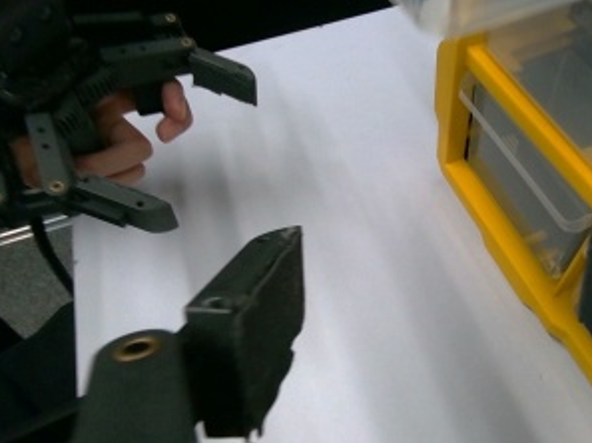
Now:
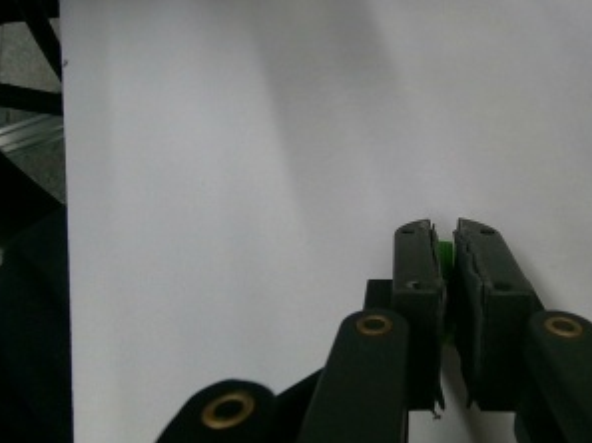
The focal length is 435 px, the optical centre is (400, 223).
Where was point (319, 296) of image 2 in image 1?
hidden
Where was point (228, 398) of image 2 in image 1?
on the gripper
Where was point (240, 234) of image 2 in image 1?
hidden
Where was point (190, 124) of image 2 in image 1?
[148, 301]
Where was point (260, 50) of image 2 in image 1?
[186, 262]
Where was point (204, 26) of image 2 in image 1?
[157, 247]
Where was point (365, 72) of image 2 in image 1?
hidden
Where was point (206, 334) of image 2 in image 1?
hidden
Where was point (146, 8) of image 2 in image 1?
[125, 235]
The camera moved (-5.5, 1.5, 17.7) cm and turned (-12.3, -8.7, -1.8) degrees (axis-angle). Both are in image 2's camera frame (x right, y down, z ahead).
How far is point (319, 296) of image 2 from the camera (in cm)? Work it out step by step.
In image 1: hidden, so can't triangulate
Depth ≈ 11.5 cm
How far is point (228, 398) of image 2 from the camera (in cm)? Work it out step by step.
In image 1: it moves with the camera, so can't triangulate
Depth ≈ 5.6 cm
